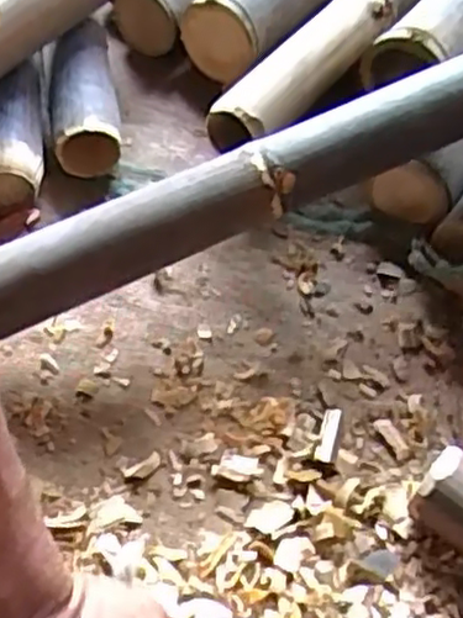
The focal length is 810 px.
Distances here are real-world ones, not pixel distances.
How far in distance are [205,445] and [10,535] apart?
248mm

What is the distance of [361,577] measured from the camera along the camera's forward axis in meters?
0.53

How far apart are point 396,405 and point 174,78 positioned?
0.41 meters

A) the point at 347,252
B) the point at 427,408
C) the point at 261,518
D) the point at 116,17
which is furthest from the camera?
the point at 116,17

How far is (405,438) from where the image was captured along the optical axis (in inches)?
23.24

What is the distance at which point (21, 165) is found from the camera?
2.128 feet

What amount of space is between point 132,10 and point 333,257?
13.09 inches

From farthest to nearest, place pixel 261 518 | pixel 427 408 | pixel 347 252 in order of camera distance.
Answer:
pixel 347 252 > pixel 427 408 > pixel 261 518

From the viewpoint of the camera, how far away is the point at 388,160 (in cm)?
59.3

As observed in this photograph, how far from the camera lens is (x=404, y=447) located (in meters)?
0.59

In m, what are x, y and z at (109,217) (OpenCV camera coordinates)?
(-0.084, -0.063, 0.554)

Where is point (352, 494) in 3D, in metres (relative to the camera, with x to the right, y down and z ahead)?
(0.081, 0.124, 0.562)

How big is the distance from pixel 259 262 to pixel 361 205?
11.5cm

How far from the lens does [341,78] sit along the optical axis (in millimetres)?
683

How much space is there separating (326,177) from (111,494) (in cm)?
26.7

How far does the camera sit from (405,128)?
57.3 centimetres

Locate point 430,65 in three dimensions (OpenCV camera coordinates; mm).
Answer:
(152, -186, 613)

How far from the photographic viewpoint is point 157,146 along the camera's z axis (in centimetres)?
75.3

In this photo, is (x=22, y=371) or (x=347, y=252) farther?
(x=347, y=252)

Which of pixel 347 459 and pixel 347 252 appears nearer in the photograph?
pixel 347 459

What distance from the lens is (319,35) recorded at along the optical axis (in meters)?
0.68

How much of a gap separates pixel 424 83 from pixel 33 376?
0.37m

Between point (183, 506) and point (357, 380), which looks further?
point (357, 380)
